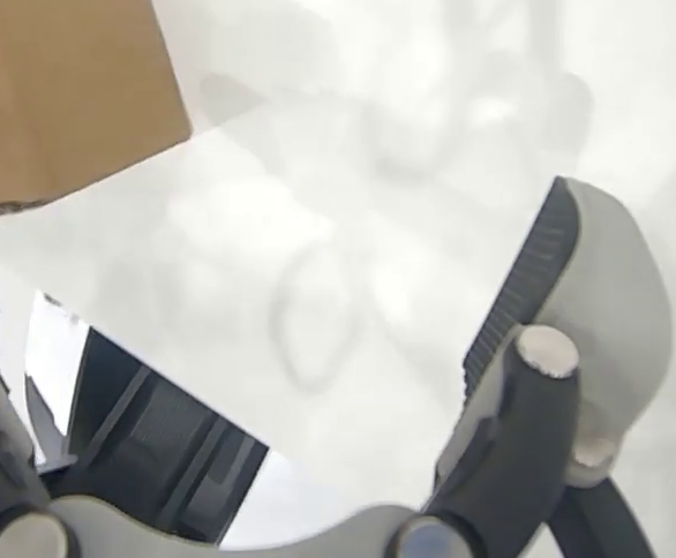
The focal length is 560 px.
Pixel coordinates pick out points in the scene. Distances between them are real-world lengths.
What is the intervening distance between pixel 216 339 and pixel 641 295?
0.199m

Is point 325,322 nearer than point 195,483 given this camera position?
Yes

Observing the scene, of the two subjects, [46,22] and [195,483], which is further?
[195,483]

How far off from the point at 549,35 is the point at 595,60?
14mm

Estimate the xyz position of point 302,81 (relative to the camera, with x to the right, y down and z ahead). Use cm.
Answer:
(-0.9, -7.0, 19.1)

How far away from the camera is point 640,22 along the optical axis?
0.157m

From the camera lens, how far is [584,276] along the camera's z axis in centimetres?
8.7

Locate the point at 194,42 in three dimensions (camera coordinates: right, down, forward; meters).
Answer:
(-0.051, -0.090, 0.195)

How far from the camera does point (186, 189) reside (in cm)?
22.7

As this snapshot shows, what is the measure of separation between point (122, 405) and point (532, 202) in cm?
78.0

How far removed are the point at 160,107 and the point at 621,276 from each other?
0.532 ft

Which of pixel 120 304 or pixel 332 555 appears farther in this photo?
pixel 120 304

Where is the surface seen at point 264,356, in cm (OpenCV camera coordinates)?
(-3.0, 3.4, 25.5)

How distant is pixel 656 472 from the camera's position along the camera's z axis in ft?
0.722

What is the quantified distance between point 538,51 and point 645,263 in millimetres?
103

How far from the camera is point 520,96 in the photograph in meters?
0.174

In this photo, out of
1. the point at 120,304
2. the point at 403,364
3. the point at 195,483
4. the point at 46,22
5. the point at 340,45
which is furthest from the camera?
the point at 195,483

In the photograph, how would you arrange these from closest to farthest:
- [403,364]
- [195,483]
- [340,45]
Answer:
[340,45], [403,364], [195,483]

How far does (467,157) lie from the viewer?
7.39 inches

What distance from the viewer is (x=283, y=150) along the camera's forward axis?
0.205 metres

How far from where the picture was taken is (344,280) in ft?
0.732

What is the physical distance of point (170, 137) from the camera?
0.202 m

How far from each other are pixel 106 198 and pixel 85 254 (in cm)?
3.8
